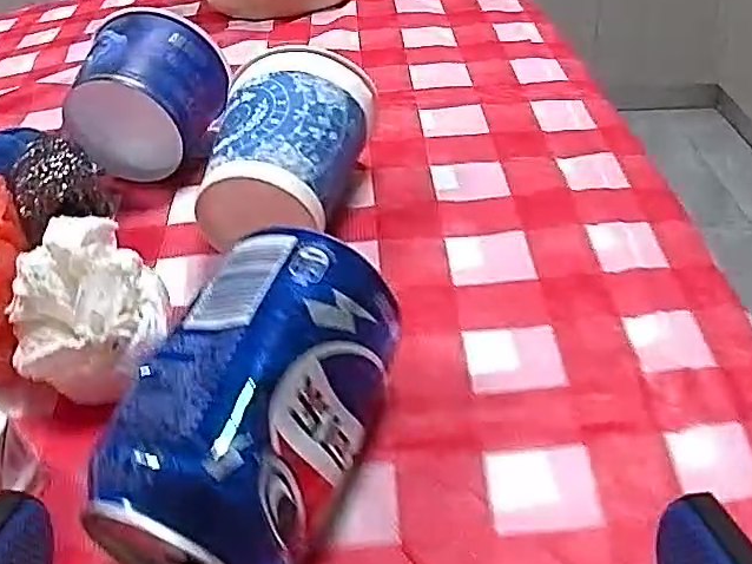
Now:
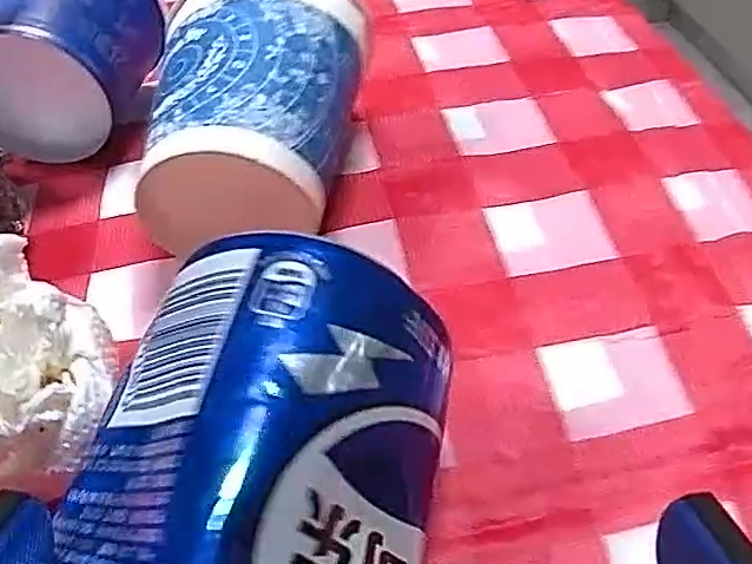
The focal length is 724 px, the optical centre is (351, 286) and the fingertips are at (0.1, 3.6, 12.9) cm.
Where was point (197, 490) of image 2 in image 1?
[243, 362]
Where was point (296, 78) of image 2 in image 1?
[313, 134]
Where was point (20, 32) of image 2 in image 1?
[120, 81]
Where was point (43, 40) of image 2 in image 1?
[136, 88]
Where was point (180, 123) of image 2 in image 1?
[231, 157]
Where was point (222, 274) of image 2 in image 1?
[267, 248]
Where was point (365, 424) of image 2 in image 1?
[343, 351]
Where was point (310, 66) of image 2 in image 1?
[324, 126]
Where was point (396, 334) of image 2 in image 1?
[369, 304]
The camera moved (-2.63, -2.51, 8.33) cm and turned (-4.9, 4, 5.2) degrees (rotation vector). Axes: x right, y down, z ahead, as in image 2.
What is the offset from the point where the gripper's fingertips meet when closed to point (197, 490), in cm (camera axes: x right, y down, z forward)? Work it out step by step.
Same point in image 1: (243, 362)
Lens distortion: small
With the camera's turn undone = (243, 362) rotated by (4.9, -4, -5.2) degrees = (196, 312)
Parallax in y = 312 - 490 = -178 px
Pixels from centre = 312 - 286 = 26 px
Depth = (focal length · move down - pixels from centre · move ahead) / parallax = (724 · (-2.51) - 26 · 8.33) / (-178) = (-1817.24 - 216.58) / (-178) = -2033.82 / (-178) = 11.4 cm
Right of the camera ≈ -2.6 cm
Down from the camera ≈ 3.4 cm
From the fingertips = (right, down, depth) - fingertips = (-2.6, 3.4, 11.4) - (0.1, 3.6, 12.9) = (-2.7, -0.2, -1.5) cm
Would the fingertips close on that exact spot? maybe
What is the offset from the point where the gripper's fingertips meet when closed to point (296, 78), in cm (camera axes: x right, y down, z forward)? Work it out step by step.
Same point in image 1: (313, 134)
Lens distortion: small
With the camera's turn undone = (313, 134) rotated by (4.9, -4, -5.2) degrees = (244, 73)
Parallax in x = 244 - 296 = -52 px
Pixels from centre = 244 - 351 = -107 px
Depth = (focal length · move right - pixels from centre · move ahead) / parallax = (724 · (-2.63) - (-107) · 8.33) / (-52) = (-1904.12 - (-891.31)) / (-52) = -1012.81 / (-52) = 19.5 cm
Right of the camera = (x - centre x) · depth / focal length = (296 - 351) · 19.5 / 724 = -1.5 cm
Down from the camera = (y - centre y) · depth / focal length = (78 - 286) · 19.5 / 724 = -5.6 cm
From the fingertips = (right, down, depth) - fingertips = (-1.5, -5.6, 19.5) - (0.1, 3.6, 12.9) = (-1.6, -9.2, 6.6) cm
Would the fingertips close on that exact spot? no
